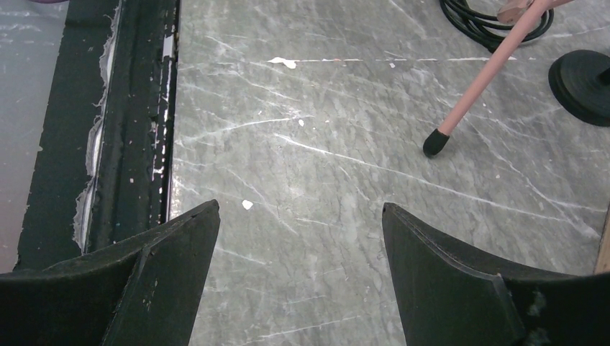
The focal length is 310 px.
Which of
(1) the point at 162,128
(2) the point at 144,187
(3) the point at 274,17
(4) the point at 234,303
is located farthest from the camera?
(3) the point at 274,17

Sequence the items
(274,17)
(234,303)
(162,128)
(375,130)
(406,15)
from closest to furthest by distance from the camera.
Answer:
(234,303) < (162,128) < (375,130) < (274,17) < (406,15)

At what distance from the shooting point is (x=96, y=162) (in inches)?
11.71

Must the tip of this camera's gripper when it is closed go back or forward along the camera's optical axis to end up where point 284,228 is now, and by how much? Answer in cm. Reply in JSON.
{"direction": "forward", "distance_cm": 14.9}

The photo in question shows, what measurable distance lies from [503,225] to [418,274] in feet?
0.92

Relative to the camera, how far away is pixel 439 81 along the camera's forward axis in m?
0.38

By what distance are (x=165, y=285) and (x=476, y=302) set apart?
0.09m

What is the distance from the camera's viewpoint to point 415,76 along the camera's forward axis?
15.07 inches

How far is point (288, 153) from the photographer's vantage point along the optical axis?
32.7cm

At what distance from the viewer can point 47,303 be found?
0.05m

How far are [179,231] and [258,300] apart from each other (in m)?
0.19

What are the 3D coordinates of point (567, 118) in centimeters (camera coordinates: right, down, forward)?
(32.0, -6.6, 38.5)

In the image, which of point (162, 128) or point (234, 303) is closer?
point (234, 303)

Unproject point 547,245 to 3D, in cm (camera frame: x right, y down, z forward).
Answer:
(24.7, 7.7, 32.1)

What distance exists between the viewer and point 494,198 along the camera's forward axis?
0.33 m

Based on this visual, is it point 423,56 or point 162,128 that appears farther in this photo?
point 423,56

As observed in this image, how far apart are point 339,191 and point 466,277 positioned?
0.25 metres

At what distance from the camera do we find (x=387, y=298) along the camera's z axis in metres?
0.28

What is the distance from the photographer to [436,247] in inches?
3.55

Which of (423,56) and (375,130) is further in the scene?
(423,56)

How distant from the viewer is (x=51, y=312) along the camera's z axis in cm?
5.5

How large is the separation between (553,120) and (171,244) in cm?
45.3

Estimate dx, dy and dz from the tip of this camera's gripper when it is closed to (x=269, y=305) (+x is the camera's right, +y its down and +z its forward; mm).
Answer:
(-30, 98, 123)

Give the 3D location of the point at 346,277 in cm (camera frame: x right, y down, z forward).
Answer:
(3.3, 9.8, 28.8)

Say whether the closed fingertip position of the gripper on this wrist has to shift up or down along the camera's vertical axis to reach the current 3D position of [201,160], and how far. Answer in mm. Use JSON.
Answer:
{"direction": "up", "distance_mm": 30}

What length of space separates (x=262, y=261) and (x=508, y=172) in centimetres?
28.5

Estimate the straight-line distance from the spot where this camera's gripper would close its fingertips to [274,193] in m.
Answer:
0.16
